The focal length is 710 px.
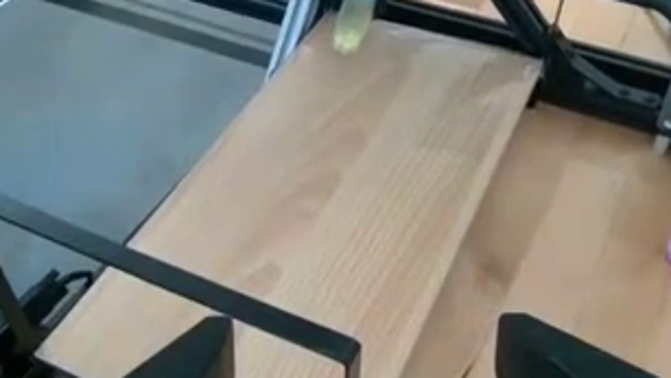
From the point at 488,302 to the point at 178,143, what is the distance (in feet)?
4.99

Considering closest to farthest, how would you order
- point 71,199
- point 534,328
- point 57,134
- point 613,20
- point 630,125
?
point 534,328
point 630,125
point 613,20
point 71,199
point 57,134

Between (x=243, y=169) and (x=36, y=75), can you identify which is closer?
(x=243, y=169)

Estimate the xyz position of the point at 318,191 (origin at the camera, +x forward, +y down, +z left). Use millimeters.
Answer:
(495, 2, 13)

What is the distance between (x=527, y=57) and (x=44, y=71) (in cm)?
188.8

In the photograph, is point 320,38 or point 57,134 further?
point 57,134

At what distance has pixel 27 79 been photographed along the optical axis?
2127 mm

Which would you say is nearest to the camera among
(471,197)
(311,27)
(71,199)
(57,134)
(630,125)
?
(471,197)

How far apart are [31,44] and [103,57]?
0.27m

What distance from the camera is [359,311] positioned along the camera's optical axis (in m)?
0.42

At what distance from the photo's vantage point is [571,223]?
20.96 inches

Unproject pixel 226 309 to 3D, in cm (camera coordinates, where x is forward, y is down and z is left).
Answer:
(26.0, 4.5, 4.1)

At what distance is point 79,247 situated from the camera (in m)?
0.28

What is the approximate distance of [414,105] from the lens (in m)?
0.56

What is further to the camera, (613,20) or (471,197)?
(613,20)

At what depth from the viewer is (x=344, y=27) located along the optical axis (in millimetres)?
562

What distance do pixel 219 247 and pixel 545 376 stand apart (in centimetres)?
38.0

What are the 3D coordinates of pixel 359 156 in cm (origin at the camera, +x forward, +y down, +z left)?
(52.0, -2.4, -1.7)

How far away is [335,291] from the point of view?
0.43 meters

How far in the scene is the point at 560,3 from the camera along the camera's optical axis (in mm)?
745

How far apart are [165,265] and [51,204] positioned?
1.59 m

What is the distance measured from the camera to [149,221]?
1.562 ft

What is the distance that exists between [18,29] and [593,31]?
2.11 meters
